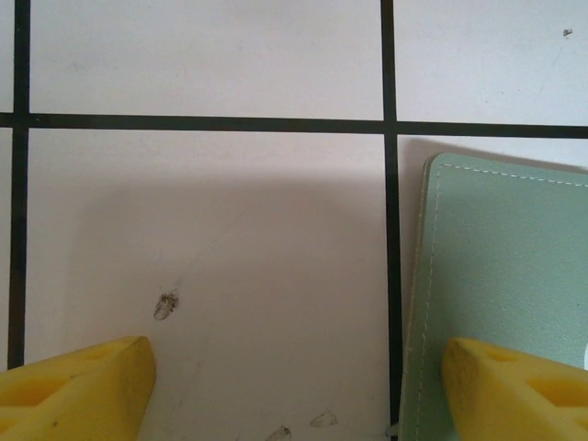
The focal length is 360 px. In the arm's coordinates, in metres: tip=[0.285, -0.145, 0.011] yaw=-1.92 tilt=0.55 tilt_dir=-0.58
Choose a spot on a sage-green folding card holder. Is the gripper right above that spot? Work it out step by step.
Sage-green folding card holder: pixel (501, 276)
Spot straight below the gripper: (294, 349)
Error right in the image: about 0.059 m
Error up in the image: about 0.020 m
Image right, in the arm's axes = (cos(yaw), sin(yaw)) = (cos(-1.92), sin(-1.92)) = (-0.342, -0.940)
Image up, in the arm's axes = (-sin(yaw), cos(yaw)) = (0.940, -0.342)
Move = error right * image right + error up * image up = 0.059 * (-0.342, -0.940) + 0.020 * (0.940, -0.342) = (-0.001, -0.062) m
Target = tip + move = (0.285, -0.145) + (-0.001, -0.062) = (0.284, -0.207) m
Length of the move = sqrt((-0.001)^2 + (-0.062)^2) = 0.062 m
Lined up (within 0.02 m)? 0.062 >= 0.02, so no
